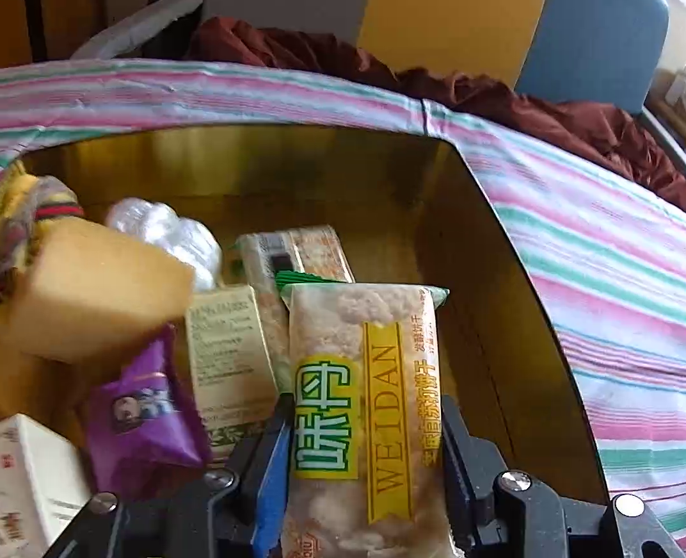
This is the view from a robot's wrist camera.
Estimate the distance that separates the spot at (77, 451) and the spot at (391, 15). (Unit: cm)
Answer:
about 89.0 centimetres
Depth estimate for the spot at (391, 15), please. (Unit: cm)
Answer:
about 70.5 centimetres
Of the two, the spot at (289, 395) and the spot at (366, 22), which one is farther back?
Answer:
the spot at (366, 22)
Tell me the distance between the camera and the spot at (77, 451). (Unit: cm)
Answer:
about 11.3 centimetres
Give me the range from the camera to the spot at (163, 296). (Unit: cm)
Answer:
about 13.8 centimetres
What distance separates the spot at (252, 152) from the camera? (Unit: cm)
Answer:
about 21.7 centimetres
